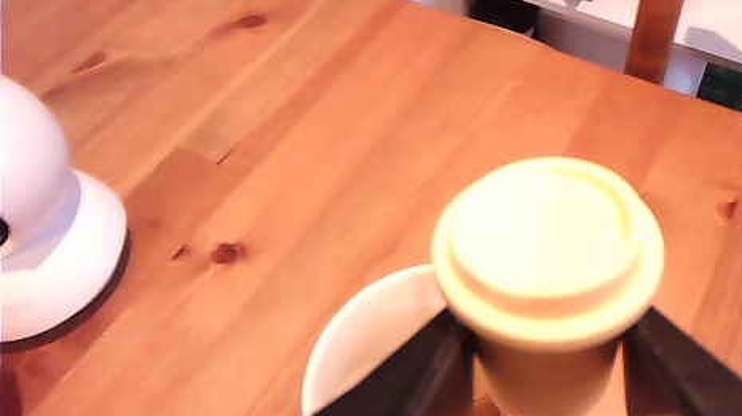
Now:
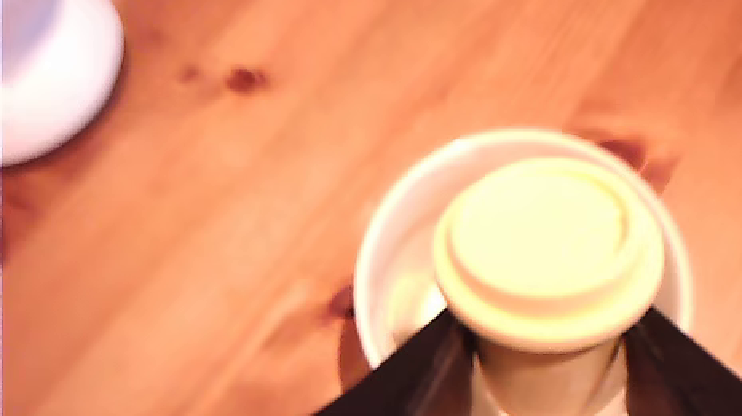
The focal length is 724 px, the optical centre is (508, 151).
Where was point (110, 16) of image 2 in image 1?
[118, 210]
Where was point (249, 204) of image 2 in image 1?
[229, 356]
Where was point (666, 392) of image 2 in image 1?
on the gripper
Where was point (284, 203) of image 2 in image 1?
[258, 352]
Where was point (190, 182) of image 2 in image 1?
[179, 341]
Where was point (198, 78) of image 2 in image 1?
[189, 255]
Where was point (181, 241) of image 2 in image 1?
[170, 392]
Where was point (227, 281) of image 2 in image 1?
out of view
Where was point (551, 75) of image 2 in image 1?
hidden
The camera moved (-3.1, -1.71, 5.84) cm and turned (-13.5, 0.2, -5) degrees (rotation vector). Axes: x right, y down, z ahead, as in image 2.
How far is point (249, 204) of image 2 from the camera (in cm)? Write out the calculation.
In image 1: (229, 356)
Lens distortion: small
Without the rotation = (229, 356) rotated by (13.5, -0.2, 5) degrees = (226, 156)
Disparity in y = 156 - 204 = -48 px
Pixels from centre = 156 - 151 = 5 px
Depth = (focal length * move down - pixels from centre * move ahead) / disparity = (724 * (-1.71) - 5 * 5.84) / (-48) = (-1238.04 - 29.2) / (-48) = -1267.24 / (-48) = 26.4 cm
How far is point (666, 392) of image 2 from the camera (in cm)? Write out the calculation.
In image 1: it moves with the camera, so can't triangulate
Depth by eye ≈ 9.6 cm
